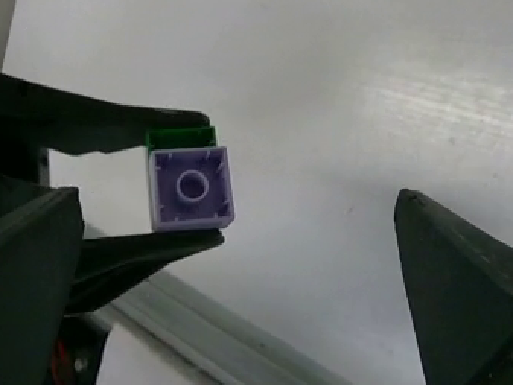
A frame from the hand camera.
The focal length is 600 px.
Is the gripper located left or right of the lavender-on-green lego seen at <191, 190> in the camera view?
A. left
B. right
B.
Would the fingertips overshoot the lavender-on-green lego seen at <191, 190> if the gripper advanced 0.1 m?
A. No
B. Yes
B.
